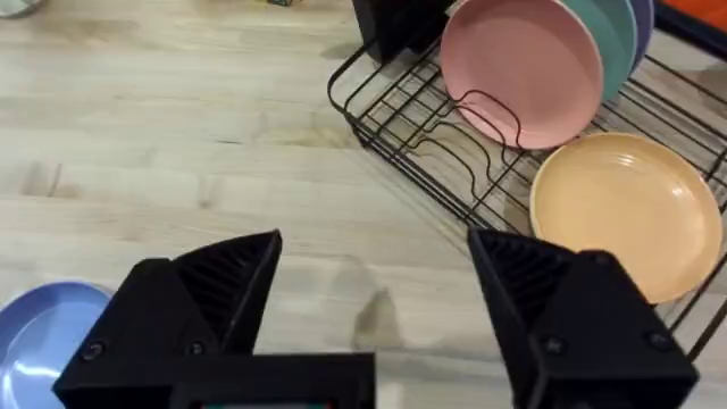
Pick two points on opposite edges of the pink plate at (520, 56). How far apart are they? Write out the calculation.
Real size: about 16.8 cm
Edge pixels: (443, 74), (602, 74)
Size in pixels = 602 - 443 = 159 px
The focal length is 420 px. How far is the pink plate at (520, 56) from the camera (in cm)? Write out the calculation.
Depth = focal length * real size / size in pixels = 420 * 16.8 / 159 = 44.4 cm
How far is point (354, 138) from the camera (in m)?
0.512
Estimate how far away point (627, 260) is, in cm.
41.3
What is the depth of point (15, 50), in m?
0.597
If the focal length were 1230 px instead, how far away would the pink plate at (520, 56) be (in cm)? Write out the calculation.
Depth = focal length * real size / size in pixels = 1230 * 16.8 / 159 = 130.0 cm
